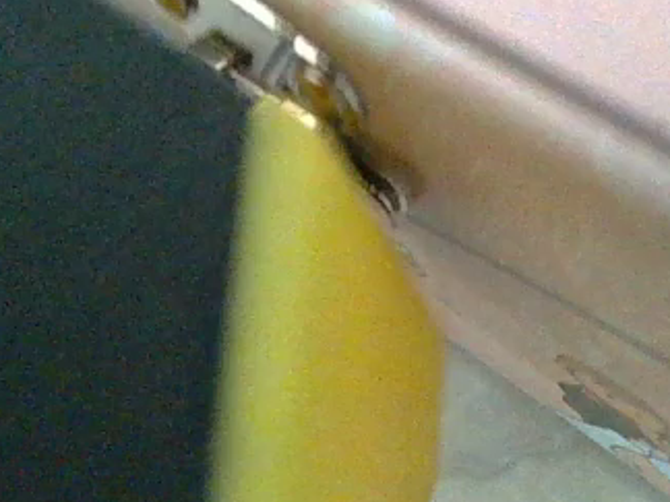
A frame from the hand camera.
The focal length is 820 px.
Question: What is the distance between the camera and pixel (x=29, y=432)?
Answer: I'd say 40 mm.

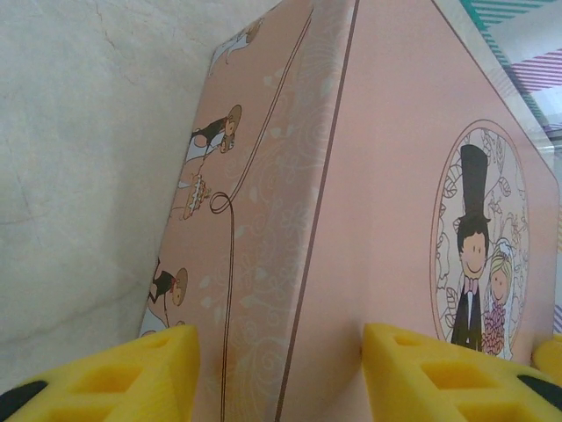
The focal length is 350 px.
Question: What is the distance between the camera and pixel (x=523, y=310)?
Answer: I'd say 179 mm.

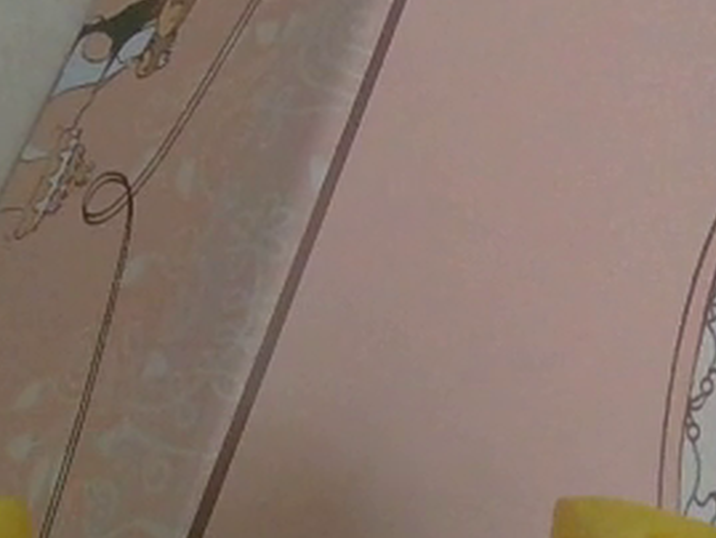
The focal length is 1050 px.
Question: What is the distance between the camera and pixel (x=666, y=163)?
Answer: I'd say 139 mm.

